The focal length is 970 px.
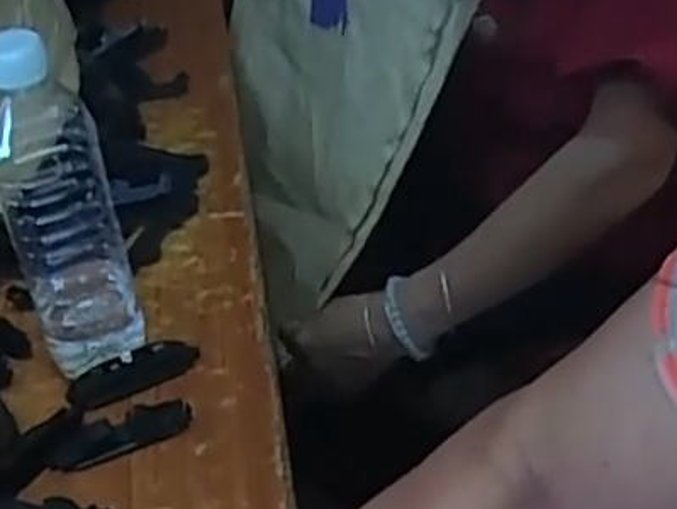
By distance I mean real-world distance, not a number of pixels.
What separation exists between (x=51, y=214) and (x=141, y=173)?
0.194m

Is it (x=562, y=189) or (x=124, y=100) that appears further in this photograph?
(x=124, y=100)

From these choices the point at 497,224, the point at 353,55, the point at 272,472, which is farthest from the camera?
the point at 353,55

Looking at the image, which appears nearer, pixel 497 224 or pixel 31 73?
pixel 31 73

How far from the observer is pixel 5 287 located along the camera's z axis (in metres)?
0.665

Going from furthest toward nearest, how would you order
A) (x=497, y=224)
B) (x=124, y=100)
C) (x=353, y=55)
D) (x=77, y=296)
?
(x=124, y=100), (x=353, y=55), (x=497, y=224), (x=77, y=296)

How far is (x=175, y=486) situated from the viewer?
1.749 feet

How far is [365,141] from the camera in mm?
757

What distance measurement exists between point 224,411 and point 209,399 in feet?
0.043

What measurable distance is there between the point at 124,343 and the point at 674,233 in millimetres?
396

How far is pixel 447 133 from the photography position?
0.696 metres

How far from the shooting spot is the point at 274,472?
53.7 centimetres

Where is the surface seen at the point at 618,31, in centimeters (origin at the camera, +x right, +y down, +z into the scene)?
(19.7, -15.7, 70.6)

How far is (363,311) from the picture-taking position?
75.2 cm

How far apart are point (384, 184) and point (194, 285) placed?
0.171 metres

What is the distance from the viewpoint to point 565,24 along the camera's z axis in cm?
70.8

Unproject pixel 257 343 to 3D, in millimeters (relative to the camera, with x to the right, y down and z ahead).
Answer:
(-52, 57, 616)

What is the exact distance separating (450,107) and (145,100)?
0.320 m

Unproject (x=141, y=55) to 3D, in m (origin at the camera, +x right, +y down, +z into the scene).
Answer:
(-0.186, -0.188, 0.914)

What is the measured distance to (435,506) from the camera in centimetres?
36.6

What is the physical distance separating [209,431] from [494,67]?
32.1 cm

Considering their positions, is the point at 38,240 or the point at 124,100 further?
the point at 124,100

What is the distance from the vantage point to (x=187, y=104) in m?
0.870
